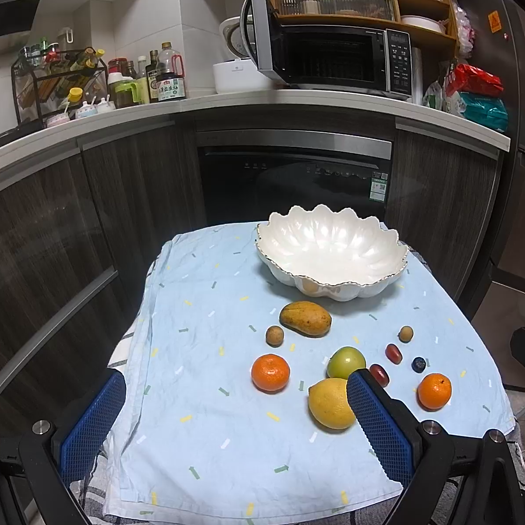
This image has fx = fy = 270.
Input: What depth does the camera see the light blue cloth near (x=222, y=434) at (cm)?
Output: about 27.1 cm
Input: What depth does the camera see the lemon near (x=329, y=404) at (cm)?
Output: about 24.6 cm
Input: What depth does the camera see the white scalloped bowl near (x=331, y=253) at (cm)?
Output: about 52.8 cm
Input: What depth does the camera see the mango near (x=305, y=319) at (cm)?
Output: about 36.4 cm
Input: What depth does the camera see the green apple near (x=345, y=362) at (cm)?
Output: about 28.6 cm
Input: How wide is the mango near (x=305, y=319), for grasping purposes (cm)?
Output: about 4.7 cm
